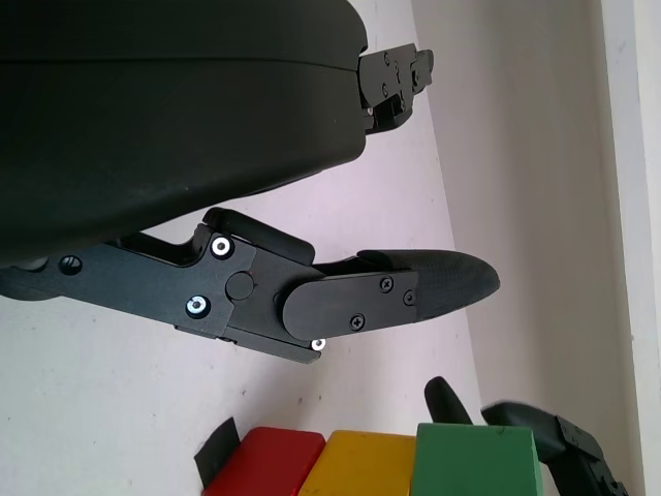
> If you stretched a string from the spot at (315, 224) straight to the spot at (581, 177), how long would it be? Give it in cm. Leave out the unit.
36.4
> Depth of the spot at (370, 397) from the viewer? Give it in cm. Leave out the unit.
33.5
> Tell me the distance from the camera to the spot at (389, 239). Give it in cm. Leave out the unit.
39.1
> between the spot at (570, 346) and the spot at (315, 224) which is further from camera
spot at (570, 346)
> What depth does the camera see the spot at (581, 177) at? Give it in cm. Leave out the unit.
47.4
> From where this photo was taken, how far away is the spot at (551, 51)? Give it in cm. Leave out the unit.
44.5
